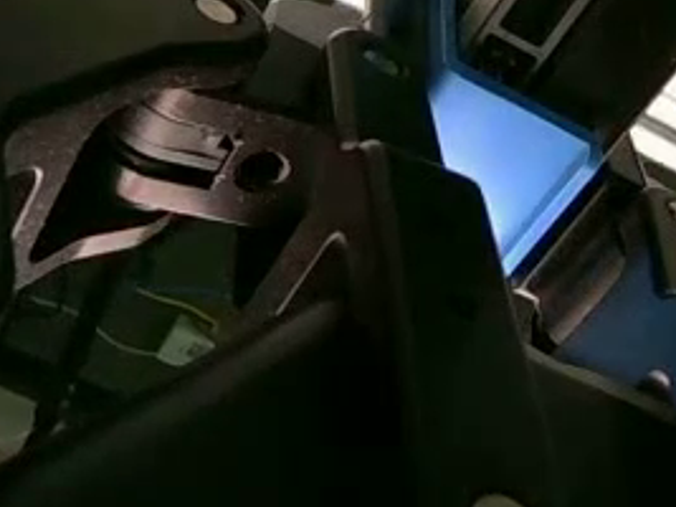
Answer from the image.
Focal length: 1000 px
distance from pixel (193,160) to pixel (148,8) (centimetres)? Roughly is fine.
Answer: 2 centimetres
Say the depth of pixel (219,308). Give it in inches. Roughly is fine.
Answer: 68 inches
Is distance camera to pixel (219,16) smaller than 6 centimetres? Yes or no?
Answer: no
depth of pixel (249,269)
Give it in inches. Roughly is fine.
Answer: 5 inches
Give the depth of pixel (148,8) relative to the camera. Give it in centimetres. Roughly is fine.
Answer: 10 centimetres
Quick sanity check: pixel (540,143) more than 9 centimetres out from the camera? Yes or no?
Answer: yes
